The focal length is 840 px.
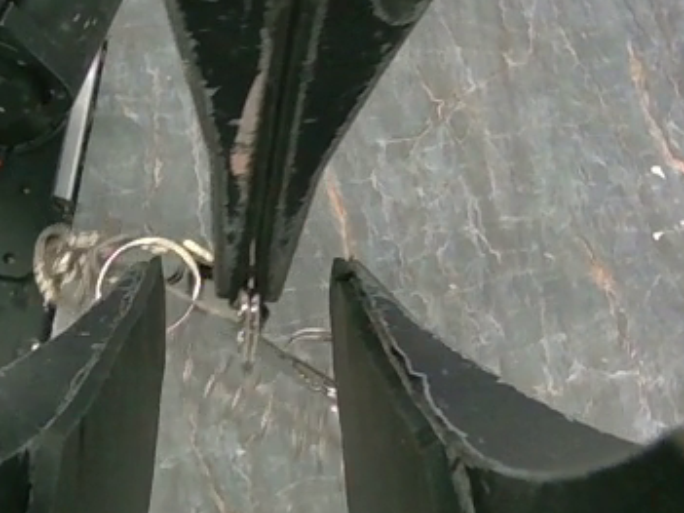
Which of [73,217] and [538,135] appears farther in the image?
[538,135]

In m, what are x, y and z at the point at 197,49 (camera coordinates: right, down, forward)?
(-0.022, -0.031, 0.123)

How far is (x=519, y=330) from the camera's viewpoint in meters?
0.53

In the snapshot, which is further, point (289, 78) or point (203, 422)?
point (203, 422)

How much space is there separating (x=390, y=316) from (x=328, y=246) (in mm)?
390

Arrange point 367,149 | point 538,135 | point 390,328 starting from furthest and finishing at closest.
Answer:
point 538,135 > point 367,149 > point 390,328

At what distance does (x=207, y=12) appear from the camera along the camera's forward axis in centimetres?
11.7

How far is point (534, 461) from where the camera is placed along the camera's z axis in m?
0.07

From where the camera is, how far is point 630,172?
590mm

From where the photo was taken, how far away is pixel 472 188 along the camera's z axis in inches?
21.59

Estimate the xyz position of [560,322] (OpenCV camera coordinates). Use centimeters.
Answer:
(13.3, 4.0, 54.1)

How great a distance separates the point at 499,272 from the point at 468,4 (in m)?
0.19

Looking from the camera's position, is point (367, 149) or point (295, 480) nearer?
point (295, 480)

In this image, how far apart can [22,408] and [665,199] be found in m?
0.57

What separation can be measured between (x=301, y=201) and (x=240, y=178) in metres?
0.01

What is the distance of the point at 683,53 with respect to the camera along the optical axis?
636 mm

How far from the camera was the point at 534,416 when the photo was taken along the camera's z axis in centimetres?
8.6

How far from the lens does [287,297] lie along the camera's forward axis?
489mm

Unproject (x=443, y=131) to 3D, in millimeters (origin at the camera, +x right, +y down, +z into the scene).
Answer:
(65, -82, 552)

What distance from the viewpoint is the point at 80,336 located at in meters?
0.11

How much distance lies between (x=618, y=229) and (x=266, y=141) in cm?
47.5

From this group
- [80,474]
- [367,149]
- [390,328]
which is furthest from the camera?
[367,149]

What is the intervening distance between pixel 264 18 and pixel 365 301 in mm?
43
